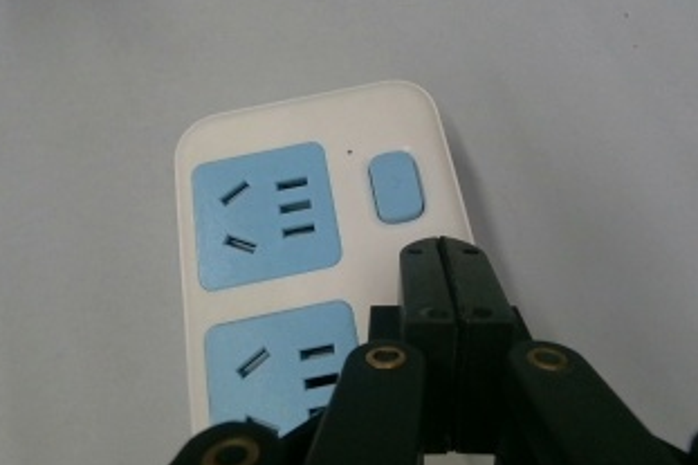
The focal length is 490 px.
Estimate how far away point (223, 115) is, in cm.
12.9
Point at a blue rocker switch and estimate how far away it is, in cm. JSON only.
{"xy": [396, 185], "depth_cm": 11.9}
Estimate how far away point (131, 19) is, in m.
0.179
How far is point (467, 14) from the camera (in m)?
0.171
